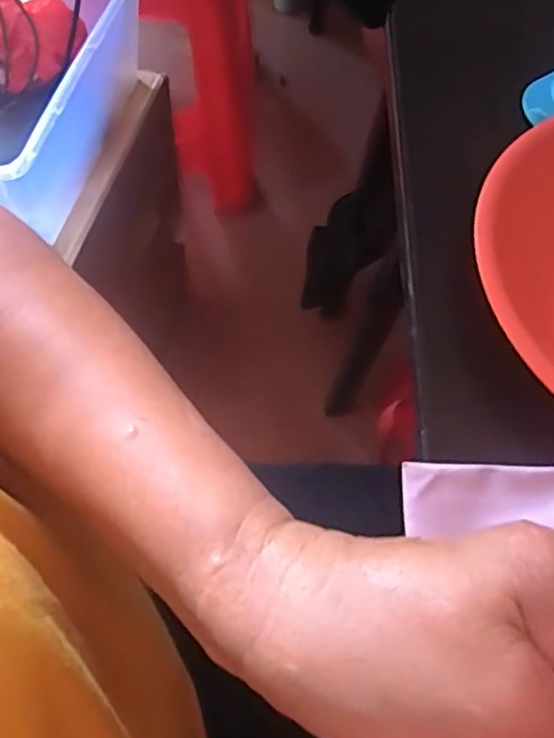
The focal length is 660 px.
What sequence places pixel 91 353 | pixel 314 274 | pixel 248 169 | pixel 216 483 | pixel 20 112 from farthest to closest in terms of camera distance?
pixel 248 169 → pixel 314 274 → pixel 20 112 → pixel 91 353 → pixel 216 483

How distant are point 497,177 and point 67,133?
1.220 feet

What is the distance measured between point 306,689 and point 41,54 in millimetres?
681

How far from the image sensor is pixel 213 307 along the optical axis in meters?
1.25

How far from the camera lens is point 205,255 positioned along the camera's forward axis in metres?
1.22

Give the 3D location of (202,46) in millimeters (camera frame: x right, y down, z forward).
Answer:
(-109, -471, 908)

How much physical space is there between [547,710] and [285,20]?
4.891ft

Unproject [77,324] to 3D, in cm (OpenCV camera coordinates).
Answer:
(-7.7, -1.8, 25.2)

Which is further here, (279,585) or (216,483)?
(216,483)

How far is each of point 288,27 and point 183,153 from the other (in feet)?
1.87

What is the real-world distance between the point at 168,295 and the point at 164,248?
6.7cm

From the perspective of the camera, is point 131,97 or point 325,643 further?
point 131,97

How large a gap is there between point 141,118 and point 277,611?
2.055ft

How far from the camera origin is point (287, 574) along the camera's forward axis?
0.19 metres

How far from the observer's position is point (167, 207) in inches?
32.83

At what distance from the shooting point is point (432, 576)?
180mm

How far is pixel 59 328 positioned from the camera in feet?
0.81

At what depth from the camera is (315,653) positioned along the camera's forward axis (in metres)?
0.18

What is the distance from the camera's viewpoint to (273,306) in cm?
127.0

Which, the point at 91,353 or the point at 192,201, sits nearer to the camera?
the point at 91,353

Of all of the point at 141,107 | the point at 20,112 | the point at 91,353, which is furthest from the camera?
the point at 141,107

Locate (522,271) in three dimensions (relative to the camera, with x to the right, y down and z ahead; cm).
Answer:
(10.9, -4.5, 29.7)

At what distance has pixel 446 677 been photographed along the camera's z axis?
0.554ft
